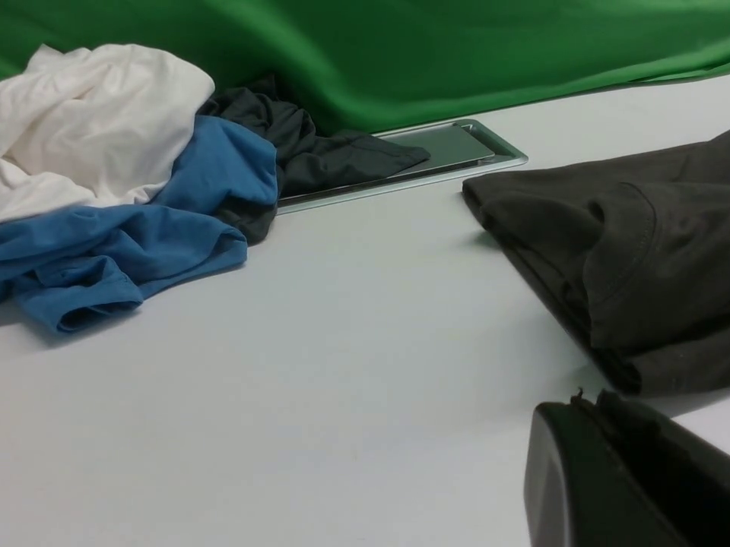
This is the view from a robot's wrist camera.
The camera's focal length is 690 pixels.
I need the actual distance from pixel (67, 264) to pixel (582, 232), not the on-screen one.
about 0.33 meters
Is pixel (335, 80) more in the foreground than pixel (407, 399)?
no
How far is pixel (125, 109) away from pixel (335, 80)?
about 0.21 meters
